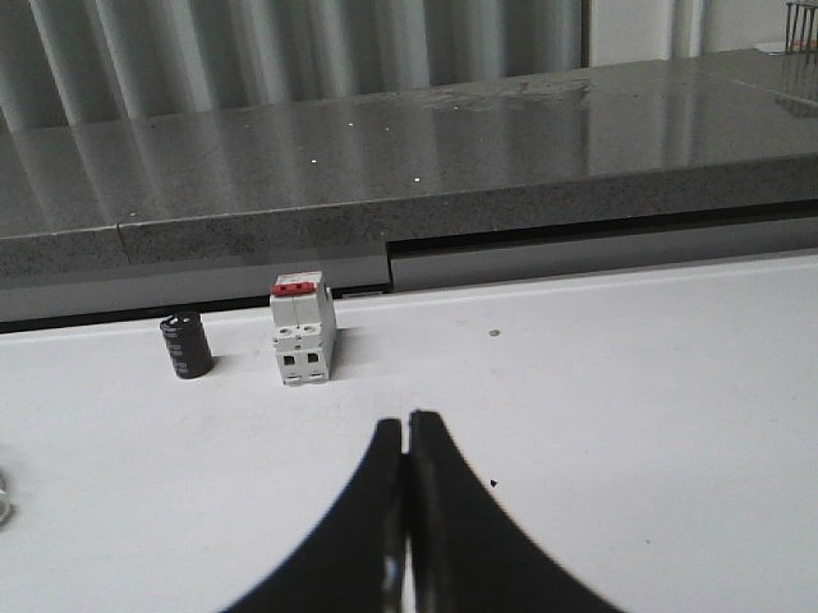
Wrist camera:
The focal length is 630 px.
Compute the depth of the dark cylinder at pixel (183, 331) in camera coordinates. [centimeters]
The depth is 47.8 cm.
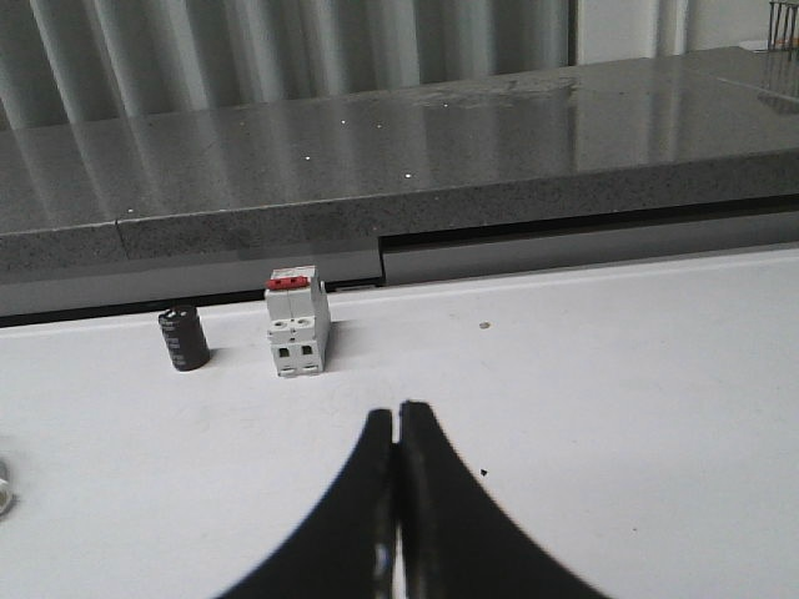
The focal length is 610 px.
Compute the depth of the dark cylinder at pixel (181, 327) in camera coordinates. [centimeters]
The depth is 48.0 cm.
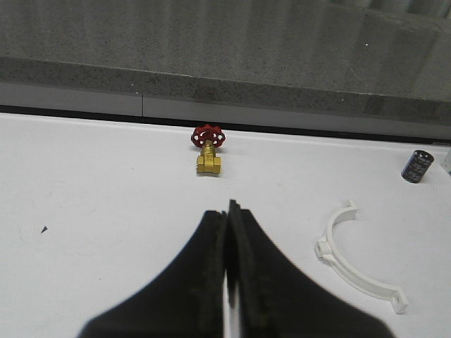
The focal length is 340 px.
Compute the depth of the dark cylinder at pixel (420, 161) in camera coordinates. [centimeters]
The depth is 52.5 cm.
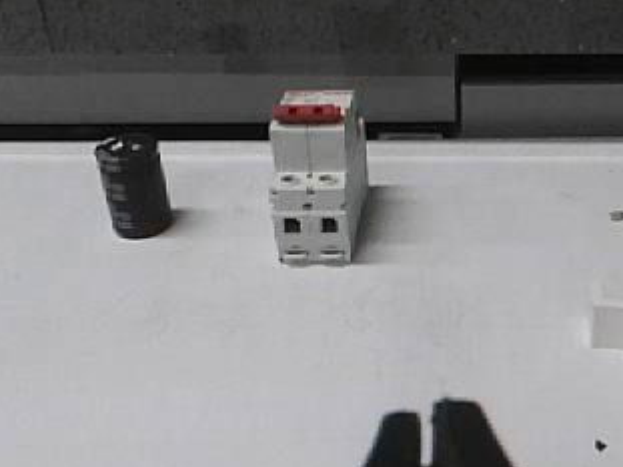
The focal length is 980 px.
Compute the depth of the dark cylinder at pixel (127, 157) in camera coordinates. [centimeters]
The depth is 47.6 cm.
